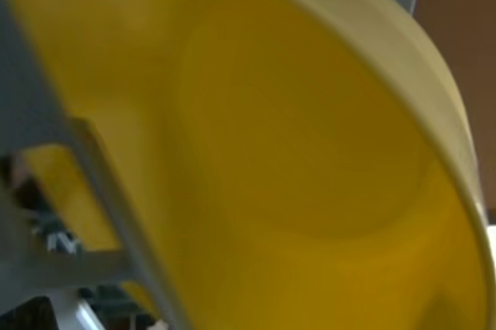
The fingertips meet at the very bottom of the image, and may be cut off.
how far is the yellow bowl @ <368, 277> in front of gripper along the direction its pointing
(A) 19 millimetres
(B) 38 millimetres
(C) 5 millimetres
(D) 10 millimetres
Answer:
(B) 38 millimetres
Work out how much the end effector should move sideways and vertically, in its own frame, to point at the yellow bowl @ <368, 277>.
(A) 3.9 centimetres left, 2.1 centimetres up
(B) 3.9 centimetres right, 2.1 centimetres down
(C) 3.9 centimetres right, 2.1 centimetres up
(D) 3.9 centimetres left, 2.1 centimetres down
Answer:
(B) 3.9 centimetres right, 2.1 centimetres down
